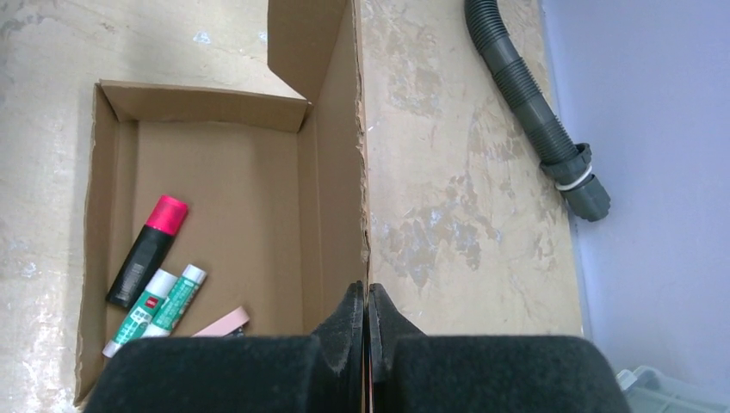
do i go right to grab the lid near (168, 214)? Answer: No.
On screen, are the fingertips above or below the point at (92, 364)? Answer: Above.
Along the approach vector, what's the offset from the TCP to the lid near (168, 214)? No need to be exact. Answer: 15 cm.
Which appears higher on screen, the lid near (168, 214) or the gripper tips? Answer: The lid near (168, 214).
